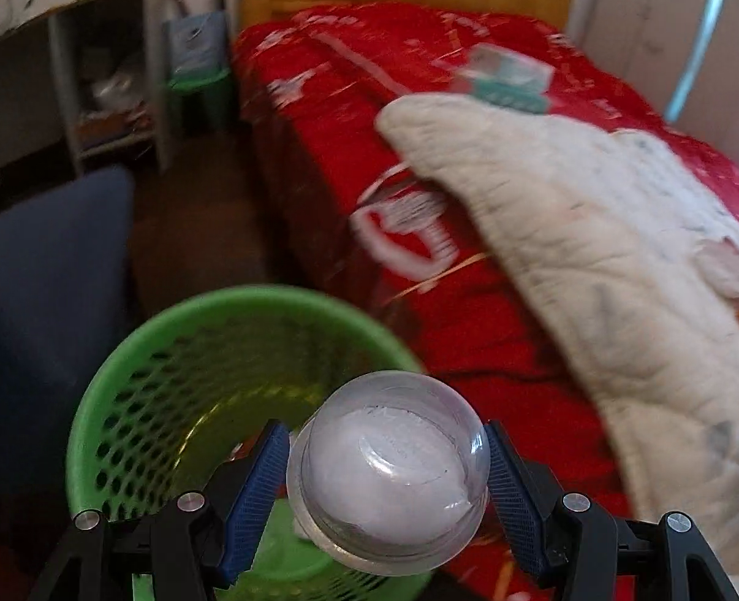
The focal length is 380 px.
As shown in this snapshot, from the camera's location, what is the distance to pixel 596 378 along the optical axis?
8.49 inches

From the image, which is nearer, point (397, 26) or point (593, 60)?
point (397, 26)

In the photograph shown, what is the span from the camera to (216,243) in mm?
1010

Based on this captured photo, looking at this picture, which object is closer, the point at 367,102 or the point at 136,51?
the point at 367,102

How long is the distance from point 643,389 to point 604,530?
0.188 metres

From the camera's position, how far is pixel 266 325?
0.305 meters

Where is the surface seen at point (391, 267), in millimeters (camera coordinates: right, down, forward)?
(20, -31, 358)

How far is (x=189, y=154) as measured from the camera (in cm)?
133.7

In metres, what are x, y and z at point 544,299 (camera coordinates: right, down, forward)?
(0.128, -0.002, 0.258)

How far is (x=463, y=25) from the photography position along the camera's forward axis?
1.186 meters

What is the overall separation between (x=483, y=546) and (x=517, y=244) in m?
0.230

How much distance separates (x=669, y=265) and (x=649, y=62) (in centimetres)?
222.8

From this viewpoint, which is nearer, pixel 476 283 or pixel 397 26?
pixel 476 283

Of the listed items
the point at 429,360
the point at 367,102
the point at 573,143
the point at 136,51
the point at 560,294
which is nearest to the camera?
the point at 560,294

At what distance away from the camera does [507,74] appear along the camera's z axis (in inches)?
20.09

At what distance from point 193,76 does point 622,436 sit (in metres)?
1.704

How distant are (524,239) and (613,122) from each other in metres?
0.794

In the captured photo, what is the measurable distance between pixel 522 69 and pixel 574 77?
1075mm

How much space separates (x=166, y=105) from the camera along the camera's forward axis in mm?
1221

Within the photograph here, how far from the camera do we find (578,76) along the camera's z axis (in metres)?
1.226

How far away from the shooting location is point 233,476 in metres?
0.085

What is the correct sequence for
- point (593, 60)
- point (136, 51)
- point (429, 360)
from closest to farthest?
point (429, 360) → point (136, 51) → point (593, 60)

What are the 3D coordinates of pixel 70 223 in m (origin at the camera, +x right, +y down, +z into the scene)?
(-0.376, -0.105, 0.358)
